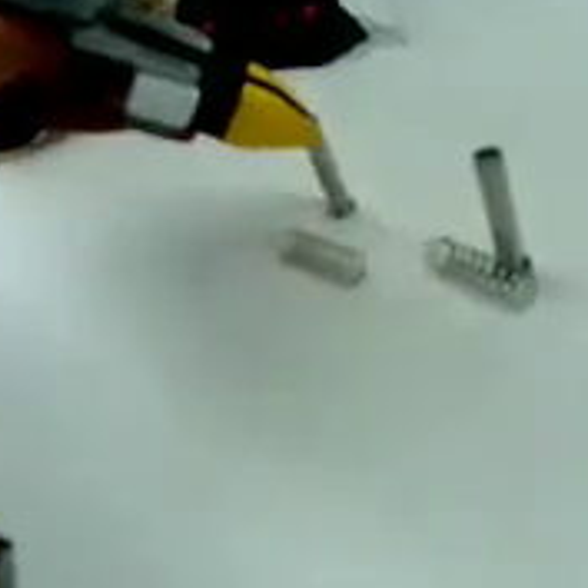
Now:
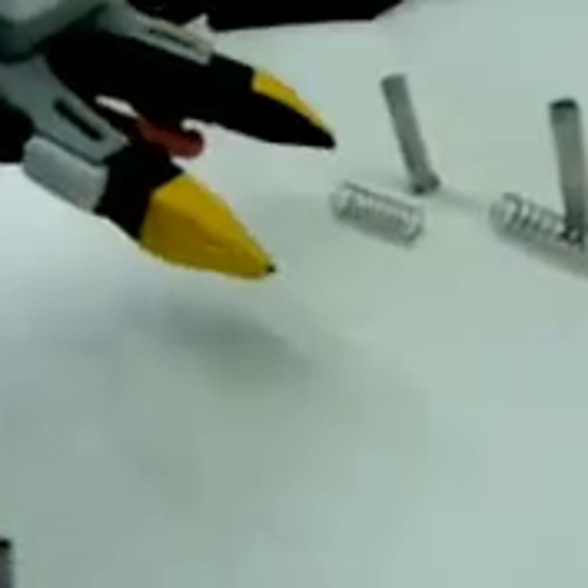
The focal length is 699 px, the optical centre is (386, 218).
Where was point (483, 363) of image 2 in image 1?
[418, 396]
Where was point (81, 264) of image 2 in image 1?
[51, 311]
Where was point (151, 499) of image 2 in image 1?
[119, 529]
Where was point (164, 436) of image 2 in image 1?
[130, 471]
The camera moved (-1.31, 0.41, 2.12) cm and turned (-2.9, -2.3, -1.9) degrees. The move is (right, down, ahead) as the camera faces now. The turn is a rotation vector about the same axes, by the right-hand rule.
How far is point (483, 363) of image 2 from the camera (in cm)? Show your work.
In image 1: (418, 396)
Lens distortion: small
With the camera's turn undone = (418, 396) rotated by (2.9, 2.3, 1.9) degrees = (440, 361)
Parallax in x = 440 - 483 = -43 px
Pixels from centre = 440 - 386 = 54 px
Depth = (focal length * move right - pixels from centre * move ahead) / parallax = (699 * (-1.31) - 54 * 2.12) / (-43) = (-915.69 - 114.48) / (-43) = -1030.17 / (-43) = 24.0 cm
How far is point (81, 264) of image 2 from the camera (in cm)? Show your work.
In image 1: (51, 311)
Lens distortion: too large to triangulate
Depth ≈ 37.3 cm
